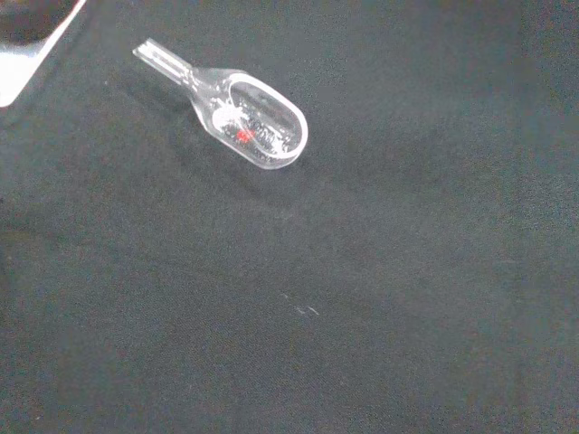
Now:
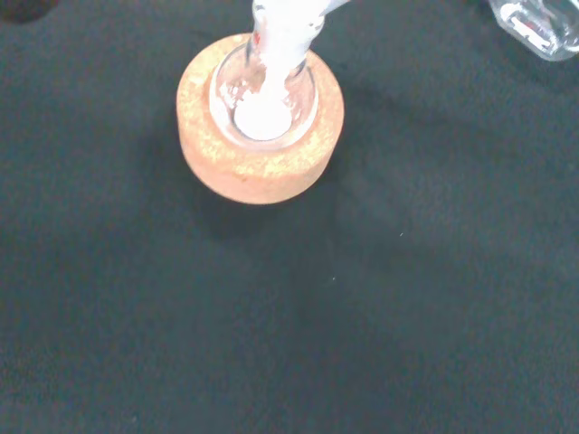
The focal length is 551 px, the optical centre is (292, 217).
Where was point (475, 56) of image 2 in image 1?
[177, 171]
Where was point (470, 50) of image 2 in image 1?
[172, 164]
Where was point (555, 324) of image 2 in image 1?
out of view
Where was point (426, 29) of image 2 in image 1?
[119, 144]
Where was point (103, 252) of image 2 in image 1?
out of view
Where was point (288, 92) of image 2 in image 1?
out of view
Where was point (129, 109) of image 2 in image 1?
out of view
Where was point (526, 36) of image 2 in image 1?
[242, 143]
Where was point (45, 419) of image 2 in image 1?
out of view
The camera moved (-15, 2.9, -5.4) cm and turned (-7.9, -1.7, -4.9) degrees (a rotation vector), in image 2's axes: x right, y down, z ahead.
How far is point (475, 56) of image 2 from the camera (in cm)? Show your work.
Same point in image 1: (177, 171)
Lens distortion: small
Without the rotation = (177, 171) rotated by (7.9, 1.7, 4.9) degrees = (199, 84)
Disparity in x = 199 - 475 = -276 px
Pixels from centre = 199 - 292 = -93 px
Depth = (focal length * move right - pixels from centre * move ahead) / disparity = (551 * (-15) - (-93) * (-5.4)) / (-276) = (-8265 - 502.2) / (-276) = -8767.2 / (-276) = 31.8 cm
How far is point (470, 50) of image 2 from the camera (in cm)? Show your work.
Same point in image 1: (172, 164)
Lens distortion: small
Without the rotation = (172, 164) rotated by (7.9, 1.7, 4.9) degrees = (195, 77)
Disparity in x = 195 - 470 = -275 px
Pixels from centre = 195 - 292 = -97 px
Depth = (focal length * move right - pixels from centre * move ahead) / disparity = (551 * (-15) - (-97) * (-5.4)) / (-275) = (-8265 - 523.8) / (-275) = -8788.8 / (-275) = 32.0 cm
